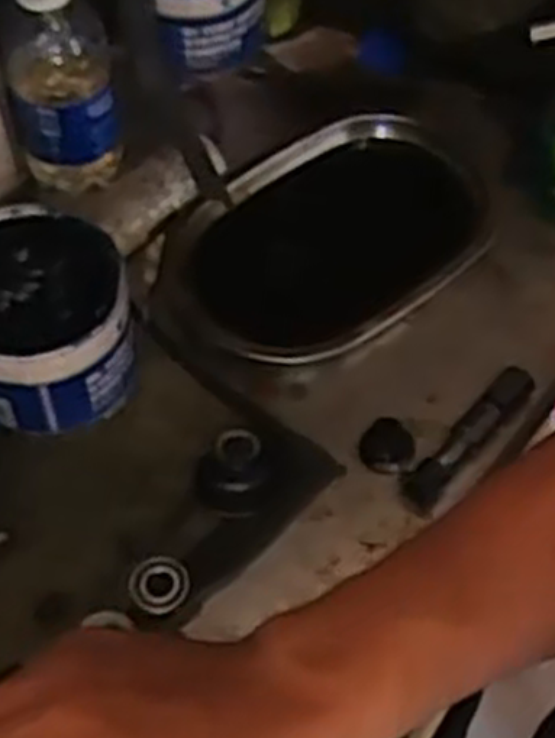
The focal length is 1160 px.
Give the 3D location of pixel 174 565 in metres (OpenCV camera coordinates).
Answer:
(-0.054, 0.105, 0.629)

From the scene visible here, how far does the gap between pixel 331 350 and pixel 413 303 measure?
0.213ft

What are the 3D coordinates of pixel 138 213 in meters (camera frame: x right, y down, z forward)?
(-0.086, -0.098, 0.748)

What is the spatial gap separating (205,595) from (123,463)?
9.5 centimetres

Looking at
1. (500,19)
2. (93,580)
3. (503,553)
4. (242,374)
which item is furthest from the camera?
(500,19)

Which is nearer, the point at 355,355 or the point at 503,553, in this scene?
the point at 503,553

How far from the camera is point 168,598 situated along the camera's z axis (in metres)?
0.620

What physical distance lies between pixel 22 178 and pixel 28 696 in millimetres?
495

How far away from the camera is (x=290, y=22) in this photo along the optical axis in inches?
33.62

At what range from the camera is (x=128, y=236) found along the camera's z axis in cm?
74.6

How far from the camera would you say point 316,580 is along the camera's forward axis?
0.635 metres

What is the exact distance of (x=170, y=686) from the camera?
1.216 ft

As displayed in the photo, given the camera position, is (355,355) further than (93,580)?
Yes

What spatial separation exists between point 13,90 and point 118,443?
235mm

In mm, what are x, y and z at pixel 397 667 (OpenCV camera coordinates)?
(42, 103, 397)

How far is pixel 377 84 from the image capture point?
0.800 meters

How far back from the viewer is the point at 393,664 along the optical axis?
0.397m

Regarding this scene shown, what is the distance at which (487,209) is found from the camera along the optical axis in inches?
30.11

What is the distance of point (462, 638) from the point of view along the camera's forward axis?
40.2 centimetres

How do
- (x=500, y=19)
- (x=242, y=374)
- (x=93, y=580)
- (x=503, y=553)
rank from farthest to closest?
(x=500, y=19), (x=242, y=374), (x=93, y=580), (x=503, y=553)

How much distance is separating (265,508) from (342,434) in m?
0.069

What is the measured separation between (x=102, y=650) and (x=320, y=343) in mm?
353
